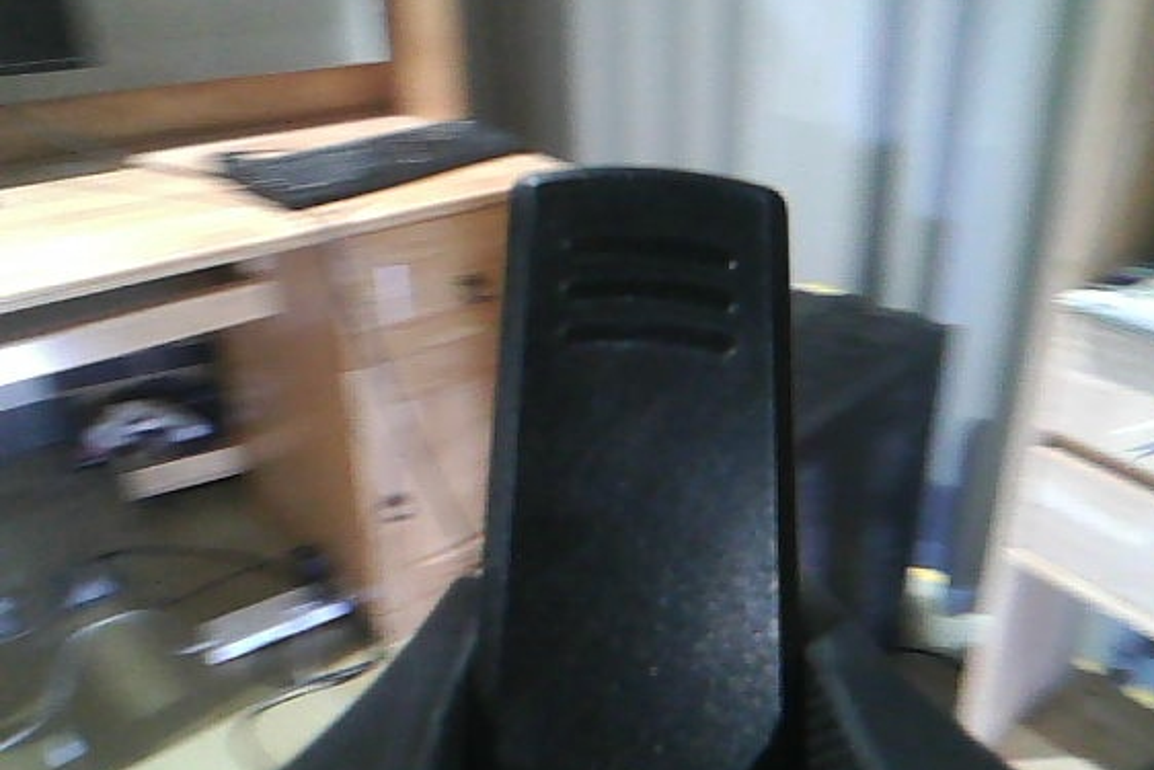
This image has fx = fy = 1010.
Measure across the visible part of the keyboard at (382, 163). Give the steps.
Real size ≈ 42.8 cm
Edges: (238, 184), (521, 144)
Apparent size = √((521 − 238)² + (184 − 144)²) = 286 px
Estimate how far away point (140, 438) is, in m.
1.969
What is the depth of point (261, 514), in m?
1.919
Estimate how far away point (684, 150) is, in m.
1.853
